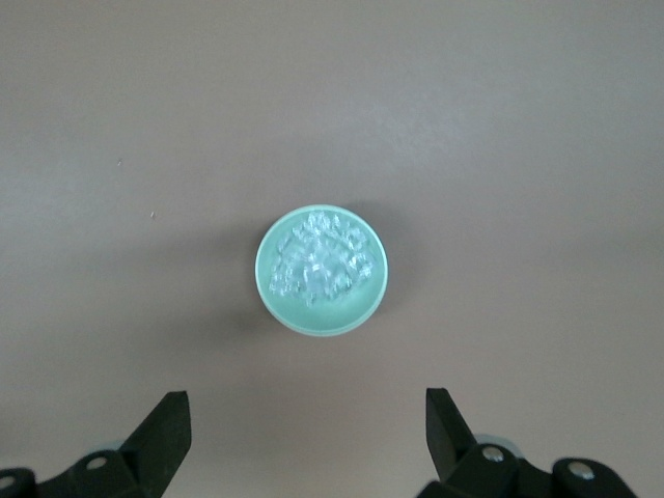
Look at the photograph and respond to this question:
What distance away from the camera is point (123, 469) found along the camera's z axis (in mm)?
101

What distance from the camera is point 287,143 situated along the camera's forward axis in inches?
17.19

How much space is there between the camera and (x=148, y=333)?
18.81 inches

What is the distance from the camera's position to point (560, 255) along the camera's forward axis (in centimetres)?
45.2

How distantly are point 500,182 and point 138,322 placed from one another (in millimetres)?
447

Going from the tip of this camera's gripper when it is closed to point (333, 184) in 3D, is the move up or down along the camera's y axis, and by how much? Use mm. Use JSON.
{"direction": "up", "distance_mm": 133}

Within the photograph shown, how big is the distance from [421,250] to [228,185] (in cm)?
22.8

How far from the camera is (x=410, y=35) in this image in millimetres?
415

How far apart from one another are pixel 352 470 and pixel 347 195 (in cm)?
34.4

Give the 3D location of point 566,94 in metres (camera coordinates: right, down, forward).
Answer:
(0.246, -0.165, 0.421)

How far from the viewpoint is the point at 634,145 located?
42.9cm

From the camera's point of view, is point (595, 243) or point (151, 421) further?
point (595, 243)

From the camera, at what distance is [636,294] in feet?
1.501

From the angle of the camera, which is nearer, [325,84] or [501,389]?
[325,84]

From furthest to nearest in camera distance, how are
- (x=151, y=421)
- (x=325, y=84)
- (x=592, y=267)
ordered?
(x=592, y=267) > (x=325, y=84) > (x=151, y=421)

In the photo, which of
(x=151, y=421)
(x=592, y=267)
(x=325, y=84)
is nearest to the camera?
(x=151, y=421)

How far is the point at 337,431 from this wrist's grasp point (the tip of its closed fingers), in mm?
370

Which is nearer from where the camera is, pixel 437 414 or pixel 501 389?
pixel 437 414

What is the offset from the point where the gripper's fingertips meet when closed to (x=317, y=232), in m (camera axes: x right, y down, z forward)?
(-0.006, -0.078, 0.255)

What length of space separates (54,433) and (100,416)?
0.216 feet

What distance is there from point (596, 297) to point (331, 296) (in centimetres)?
30.6

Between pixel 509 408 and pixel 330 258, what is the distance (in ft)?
0.955

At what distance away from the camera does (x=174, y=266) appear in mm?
463

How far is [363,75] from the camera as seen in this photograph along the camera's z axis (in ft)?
1.386

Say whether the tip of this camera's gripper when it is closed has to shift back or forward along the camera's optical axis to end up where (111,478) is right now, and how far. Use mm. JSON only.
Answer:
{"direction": "back", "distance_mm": 67}

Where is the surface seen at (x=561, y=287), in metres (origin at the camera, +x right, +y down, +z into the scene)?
(0.261, 0.043, 0.458)

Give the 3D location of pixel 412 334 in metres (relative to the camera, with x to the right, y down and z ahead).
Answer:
(0.092, 0.099, 0.471)
